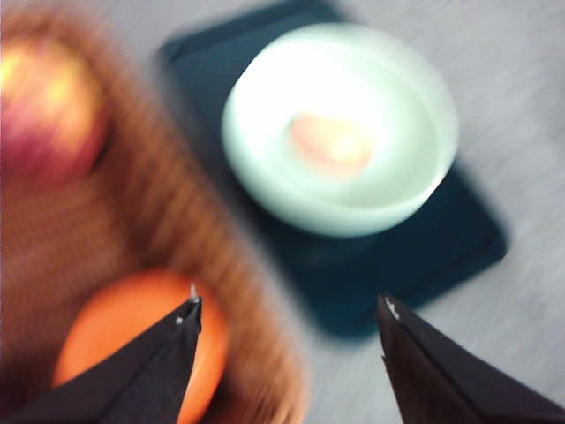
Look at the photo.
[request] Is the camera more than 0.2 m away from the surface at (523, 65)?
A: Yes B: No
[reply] A: Yes
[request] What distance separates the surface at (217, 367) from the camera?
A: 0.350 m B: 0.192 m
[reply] B: 0.192 m
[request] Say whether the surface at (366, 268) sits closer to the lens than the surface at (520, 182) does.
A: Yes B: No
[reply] A: Yes
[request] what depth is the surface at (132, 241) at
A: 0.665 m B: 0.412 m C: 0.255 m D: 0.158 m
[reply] C: 0.255 m
